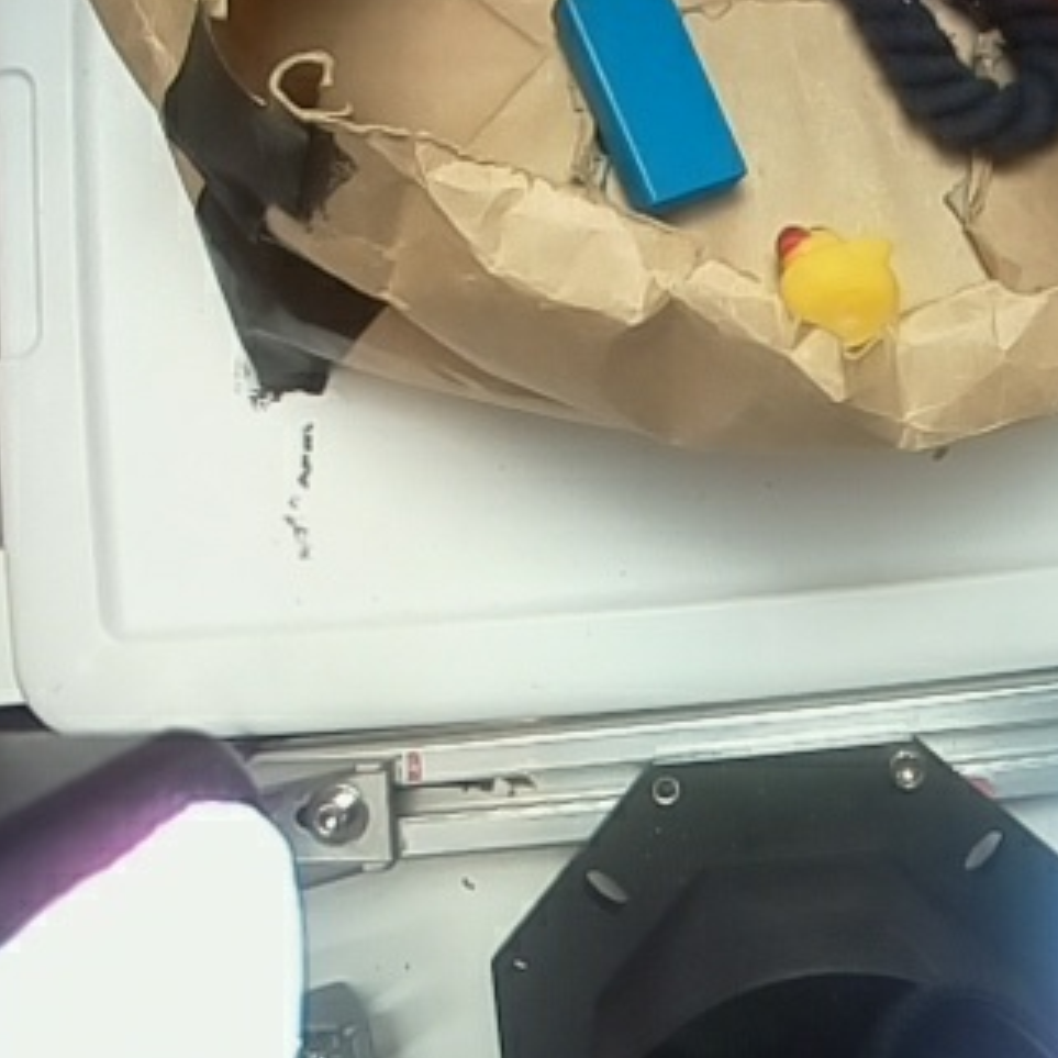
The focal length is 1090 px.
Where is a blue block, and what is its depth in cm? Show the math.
Pixel: (644, 90)
Endpoints: (591, 113), (703, 64)
Apparent size = sqrt((703 - 591)^2 + (113 - 64)^2) = 122 px
Real size: about 3.3 cm
Distance from the camera = focal length * real size / apparent size = 1090 * 3.3 / 122 = 29.5 cm
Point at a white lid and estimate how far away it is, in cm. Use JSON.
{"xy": [736, 532], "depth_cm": 29.5}
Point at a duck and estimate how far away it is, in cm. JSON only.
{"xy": [835, 285], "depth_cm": 27.6}
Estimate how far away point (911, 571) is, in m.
0.294
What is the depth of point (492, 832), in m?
0.297
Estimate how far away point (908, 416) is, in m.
0.186
